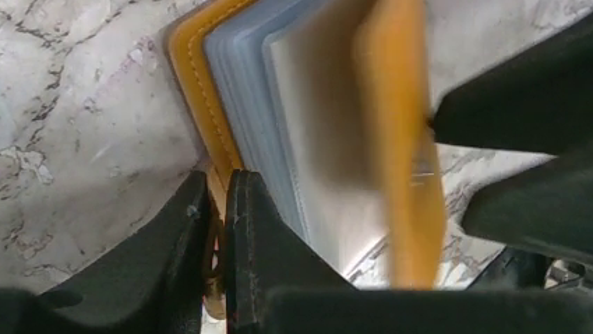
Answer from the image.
The lateral correction needed for the card holder at pixel (396, 31) is to the right.
The lateral correction needed for the shiny grey sheet at pixel (329, 115) is to the right.
Along where the gripper points, the separation between its tips and the card holder at pixel (396, 31) is 2cm.
